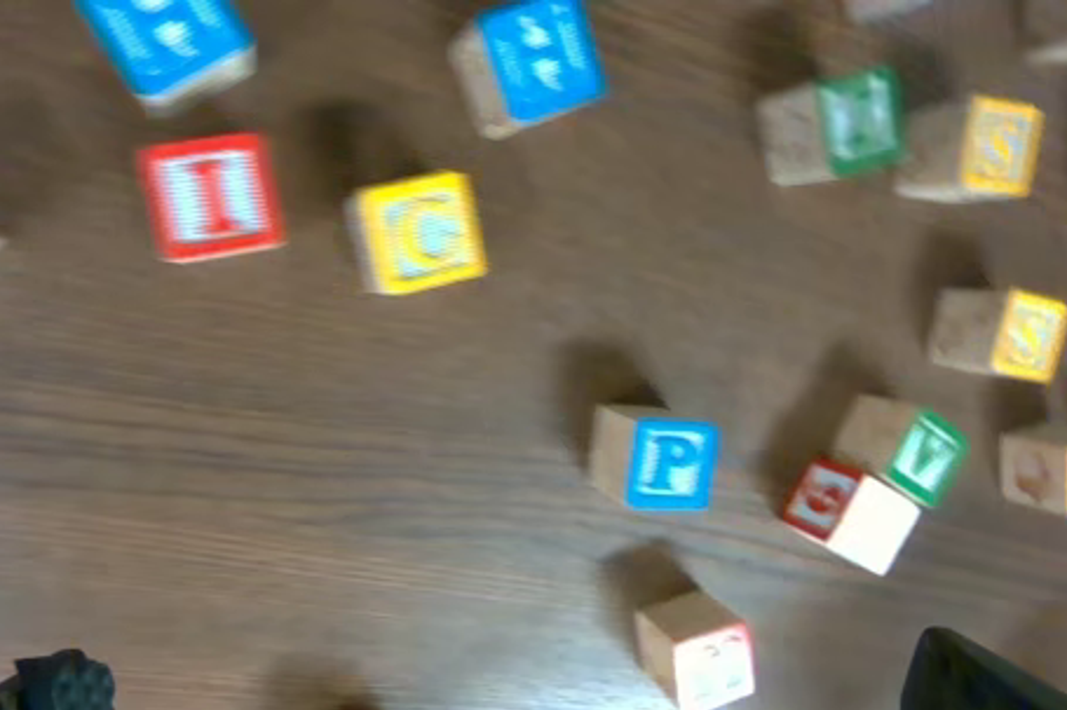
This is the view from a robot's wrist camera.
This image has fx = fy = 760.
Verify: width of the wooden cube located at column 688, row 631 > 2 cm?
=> Yep.
